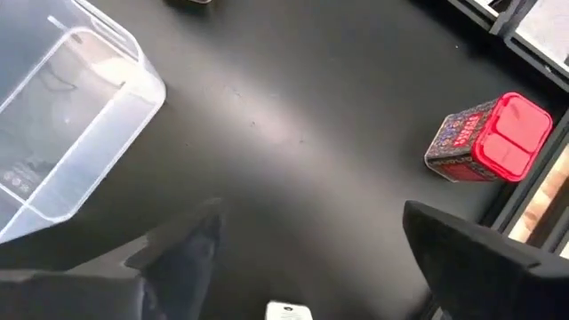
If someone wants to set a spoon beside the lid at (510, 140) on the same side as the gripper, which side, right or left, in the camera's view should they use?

left

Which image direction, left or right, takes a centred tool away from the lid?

left

